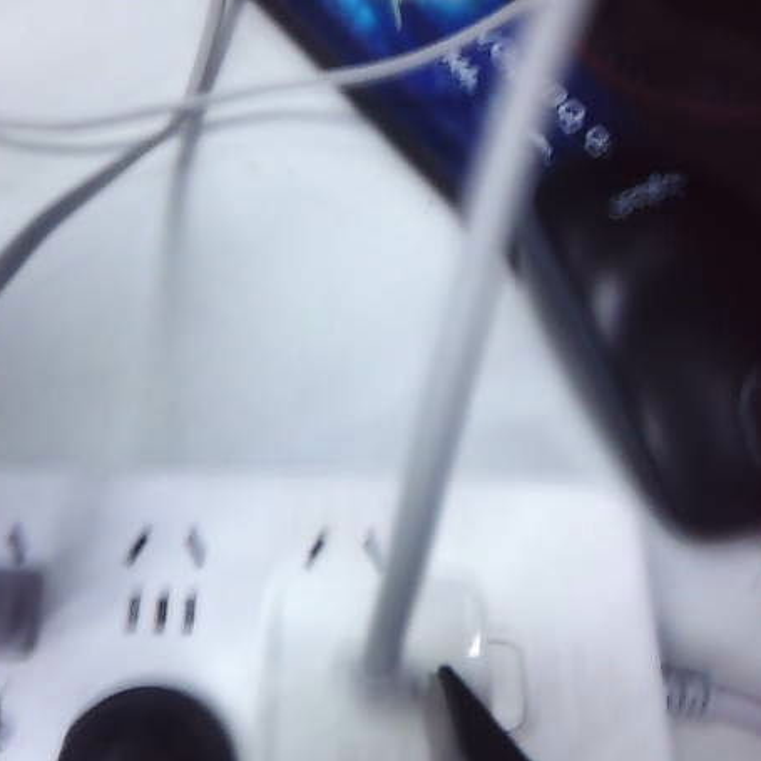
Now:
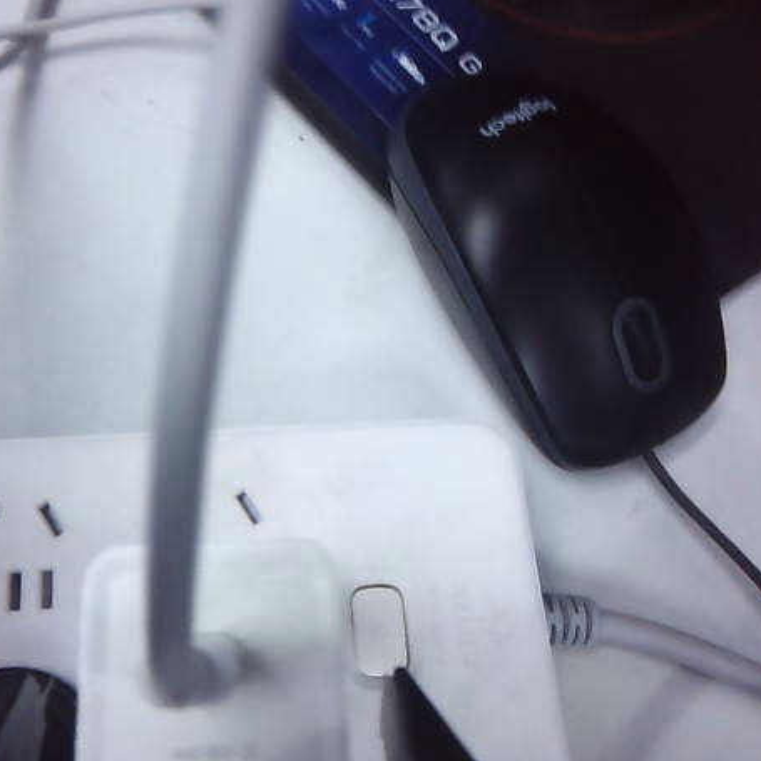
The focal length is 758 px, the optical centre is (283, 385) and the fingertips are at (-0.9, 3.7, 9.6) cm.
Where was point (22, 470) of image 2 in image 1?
[172, 500]
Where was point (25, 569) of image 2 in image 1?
[172, 595]
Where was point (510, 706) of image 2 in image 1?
out of view
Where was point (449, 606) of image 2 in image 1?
[567, 664]
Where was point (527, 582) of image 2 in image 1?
[645, 649]
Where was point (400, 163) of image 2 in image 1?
[529, 233]
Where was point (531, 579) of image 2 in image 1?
[648, 646]
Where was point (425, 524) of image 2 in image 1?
[551, 580]
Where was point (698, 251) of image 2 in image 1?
out of view
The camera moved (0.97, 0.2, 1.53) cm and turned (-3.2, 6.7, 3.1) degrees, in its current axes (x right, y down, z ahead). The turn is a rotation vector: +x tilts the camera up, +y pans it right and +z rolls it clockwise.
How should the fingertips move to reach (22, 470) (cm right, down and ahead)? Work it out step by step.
Same point in image 1: (172, 500)
Lens distortion: small
Corrected for the turn = (172, 500) rotated by (3.2, -6.7, -3.1) degrees = (86, 468)
Shift in x = 86 − 22 = 64 px
Pixels from centre = 86 − 283 = -197 px
Depth = (focal length × move right − pixels from centre × move ahead) ÷ shift = (758 × 0.97 − (-197) × 1.53) ÷ 64 = (735.26 − (-301.41)) ÷ 64 = 1036.67 ÷ 64 = 16.2 cm
Right of the camera = (x − centre x) × depth ÷ focal length = (22 − 283) × 16.2 ÷ 758 = -5.6 cm
Down from the camera = (y − centre y) × depth ÷ focal length = (470 − 385) × 16.2 ÷ 758 = 1.8 cm
Offset = (right, down, depth) − fingertips = (-5.6, 1.8, 16.2) − (-0.9, 3.7, 9.6) = (-4.7, -1.9, 6.6) cm
Would closing now pinch that exact spot? no
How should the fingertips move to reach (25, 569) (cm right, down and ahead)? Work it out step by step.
Same point in image 1: (172, 595)
Lens distortion: small
Corrected for the turn = (172, 595) rotated by (3.2, -6.7, -3.1) degrees = (92, 562)
Shift in x = 92 − 25 = 67 px
Pixels from centre = 92 − 283 = -191 px
Depth = (focal length × move right − pixels from centre × move ahead) ÷ shift = (758 × 0.97 − (-191) × 1.53) ÷ 67 = (735.26 − (-292.23)) ÷ 67 = 1027.49 ÷ 67 = 15.3 cm
Right of the camera = (x − centre x) × depth ÷ focal length = (25 − 283) × 15.3 ÷ 758 = -5.2 cm
Down from the camera = (y − centre y) × depth ÷ focal length = (569 − 385) × 15.3 ÷ 758 = 3.7 cm
Offset = (right, down, depth) − fingertips = (-5.2, 3.7, 15.3) − (-0.9, 3.7, 9.6) = (-4.3, 0.0, 5.7) cm
Would closing now pinch that exact spot? no
